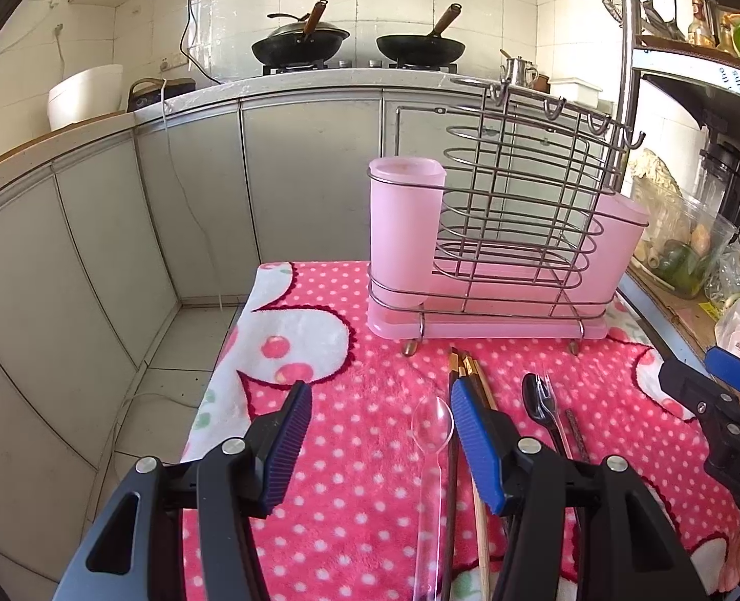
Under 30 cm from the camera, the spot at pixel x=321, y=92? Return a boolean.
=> false
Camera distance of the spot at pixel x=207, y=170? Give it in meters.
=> 0.786 m
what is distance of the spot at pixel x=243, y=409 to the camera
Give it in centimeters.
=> 24.1 cm
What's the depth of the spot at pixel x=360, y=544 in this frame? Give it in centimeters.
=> 15.6 cm
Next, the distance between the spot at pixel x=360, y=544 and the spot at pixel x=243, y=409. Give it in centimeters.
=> 14.5 cm
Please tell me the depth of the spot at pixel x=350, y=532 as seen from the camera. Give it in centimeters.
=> 16.4 cm
